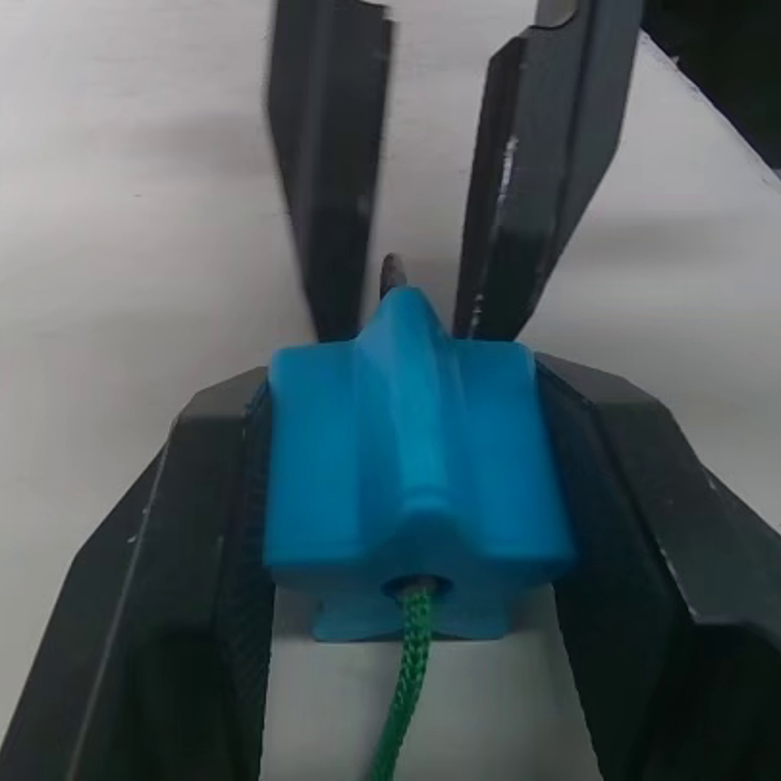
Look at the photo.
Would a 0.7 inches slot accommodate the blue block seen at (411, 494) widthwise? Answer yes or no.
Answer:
No.
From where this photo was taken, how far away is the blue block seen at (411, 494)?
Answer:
About 6.7 centimeters.
